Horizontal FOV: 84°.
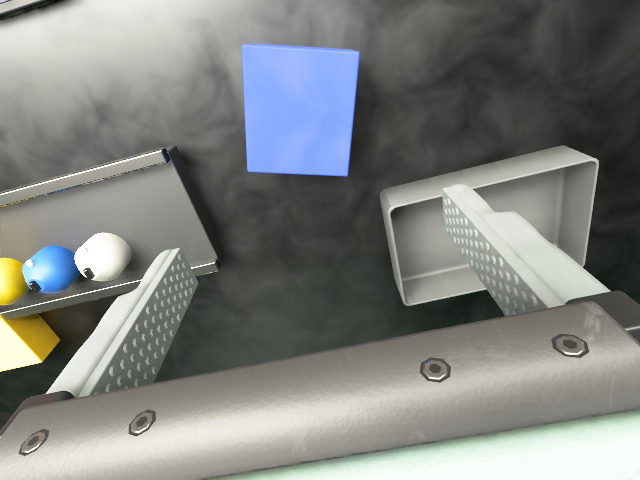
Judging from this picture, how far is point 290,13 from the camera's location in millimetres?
308

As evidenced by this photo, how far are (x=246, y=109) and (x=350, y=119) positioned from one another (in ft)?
0.280

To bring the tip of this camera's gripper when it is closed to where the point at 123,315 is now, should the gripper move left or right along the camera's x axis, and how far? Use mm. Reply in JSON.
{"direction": "left", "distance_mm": 60}

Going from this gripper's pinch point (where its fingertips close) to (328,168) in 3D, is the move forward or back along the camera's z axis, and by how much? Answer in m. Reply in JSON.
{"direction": "forward", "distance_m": 0.163}

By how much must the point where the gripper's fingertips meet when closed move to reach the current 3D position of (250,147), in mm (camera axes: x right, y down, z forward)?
(-56, -78, 152)

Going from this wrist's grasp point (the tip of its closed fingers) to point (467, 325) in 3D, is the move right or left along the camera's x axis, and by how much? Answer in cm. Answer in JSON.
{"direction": "right", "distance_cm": 2.9}

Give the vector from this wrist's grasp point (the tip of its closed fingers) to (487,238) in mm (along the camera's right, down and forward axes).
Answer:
(53, 0, -46)

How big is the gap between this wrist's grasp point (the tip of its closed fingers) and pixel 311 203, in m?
0.247

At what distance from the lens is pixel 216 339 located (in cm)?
49.3

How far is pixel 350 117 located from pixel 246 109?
85mm

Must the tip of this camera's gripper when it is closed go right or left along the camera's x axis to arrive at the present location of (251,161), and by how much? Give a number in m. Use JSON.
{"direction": "left", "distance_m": 0.056}

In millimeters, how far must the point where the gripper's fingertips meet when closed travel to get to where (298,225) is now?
259

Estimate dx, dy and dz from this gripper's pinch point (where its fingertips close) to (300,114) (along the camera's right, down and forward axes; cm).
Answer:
(-1.3, -10.2, 14.0)

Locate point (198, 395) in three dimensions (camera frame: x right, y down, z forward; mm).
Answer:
(-22, 28, 64)

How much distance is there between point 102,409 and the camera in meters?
0.066

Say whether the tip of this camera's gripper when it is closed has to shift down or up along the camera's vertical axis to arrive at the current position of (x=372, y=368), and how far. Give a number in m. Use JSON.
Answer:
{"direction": "down", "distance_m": 0.022}

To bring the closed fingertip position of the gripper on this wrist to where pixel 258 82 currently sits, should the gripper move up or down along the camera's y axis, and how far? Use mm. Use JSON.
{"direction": "up", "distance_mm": 123}

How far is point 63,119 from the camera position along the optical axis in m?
0.345

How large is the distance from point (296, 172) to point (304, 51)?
96mm

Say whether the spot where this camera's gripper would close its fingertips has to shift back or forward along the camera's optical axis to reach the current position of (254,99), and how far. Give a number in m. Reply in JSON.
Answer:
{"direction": "forward", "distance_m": 0.133}
